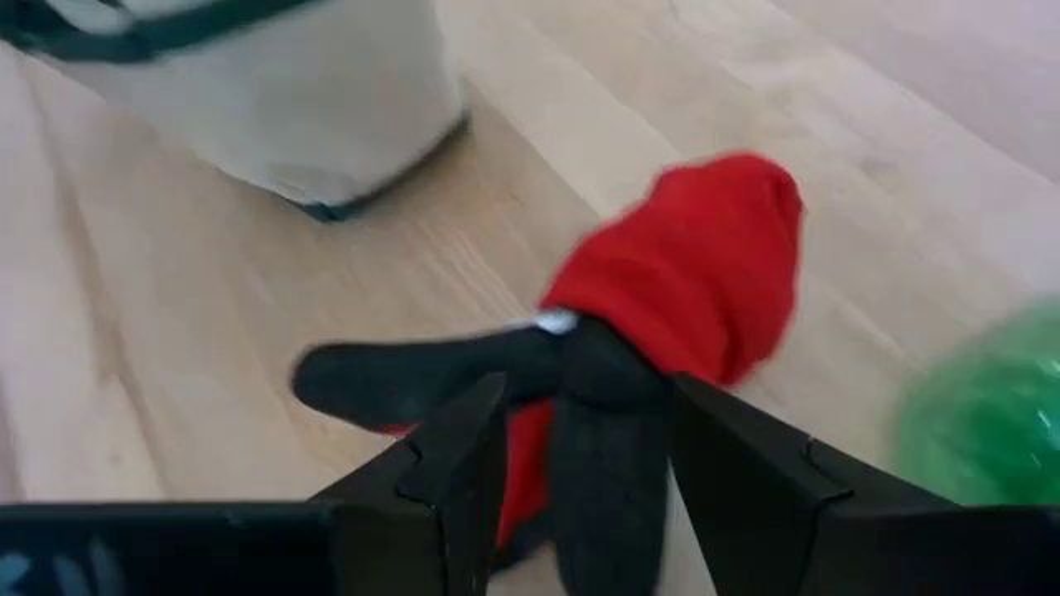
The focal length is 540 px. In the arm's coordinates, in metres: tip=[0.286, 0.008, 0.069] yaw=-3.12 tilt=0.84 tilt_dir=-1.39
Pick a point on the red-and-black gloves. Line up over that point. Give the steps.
Red-and-black gloves: at (663, 315)
Spot straight below the gripper: (592, 423)
Error right in the picture: about 0.019 m
Error up in the picture: about 0.026 m
Picture right, in the arm's axes = (cos(yaw), sin(yaw)) = (cos(-3.12), sin(-3.12)) = (-1.000, -0.022)
Picture up, in the arm's axes = (-sin(yaw), cos(yaw)) = (0.022, -1.000)
Move = error right * picture right + error up * picture up = 0.019 * (-1.000, -0.022) + 0.026 * (0.022, -1.000) = (-0.018, -0.026) m
New position = tip + move = (0.286, 0.008) + (-0.018, -0.026) = (0.268, -0.018) m
Length of the move = sqrt((-0.018)^2 + (-0.026)^2) = 0.032 m
Lined up before moving (within 0.02 m)? 0.032 >= 0.02, so no
